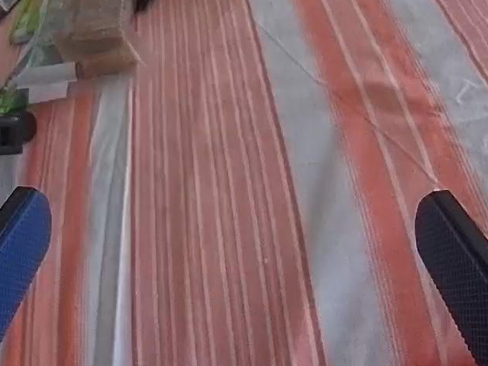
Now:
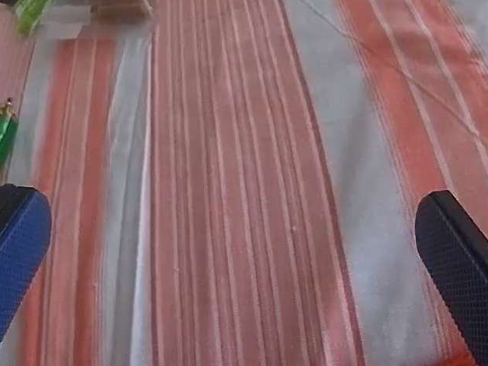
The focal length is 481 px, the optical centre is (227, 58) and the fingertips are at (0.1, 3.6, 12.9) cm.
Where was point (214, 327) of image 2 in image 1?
[191, 347]
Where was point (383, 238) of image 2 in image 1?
[346, 273]
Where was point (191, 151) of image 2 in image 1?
[169, 186]
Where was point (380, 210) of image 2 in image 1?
[344, 248]
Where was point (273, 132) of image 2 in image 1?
[247, 172]
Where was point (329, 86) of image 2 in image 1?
[301, 130]
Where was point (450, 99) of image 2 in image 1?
[413, 148]
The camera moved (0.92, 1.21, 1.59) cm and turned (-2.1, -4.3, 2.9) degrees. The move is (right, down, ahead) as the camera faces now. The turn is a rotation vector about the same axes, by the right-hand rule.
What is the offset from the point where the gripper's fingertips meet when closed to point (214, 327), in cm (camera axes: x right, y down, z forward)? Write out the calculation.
Same point in image 1: (191, 347)
Lens distortion: large, but it has little effect on this depth
Without the rotation = (191, 347) rotated by (2.1, 4.3, -2.9) degrees = (241, 324)
Disparity in x = 241 − 214 = 27 px
Pixels from centre = 241 − 227 = 14 px
Depth = (focal length × move right − pixels from centre × move ahead) ÷ disparity = (481 × 0.92 − 14 × 1.59) ÷ 27 = (442.52 − 22.26) ÷ 27 = 420.26 ÷ 27 = 15.6 cm
Right of the camera ≈ -0.5 cm
Down from the camera ≈ 9.8 cm
Offset = (right, down, depth) − fingertips = (-0.5, 9.8, 15.6) − (0.1, 3.6, 12.9) = (-0.6, 6.2, 2.7) cm
Would closing now pinch that exact spot? no
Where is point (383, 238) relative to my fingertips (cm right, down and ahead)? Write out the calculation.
Same point in image 1: (346, 273)
Lens distortion: too large to triangulate
Depth by eye ≈ 16.1 cm
Right of the camera ≈ 5.7 cm
Down from the camera ≈ 6.6 cm
Offset = (right, down, depth) − fingertips = (5.7, 6.6, 16.1) − (0.1, 3.6, 12.9) = (5.6, 3.0, 3.2) cm
Would closing now pinch that exact spot? no
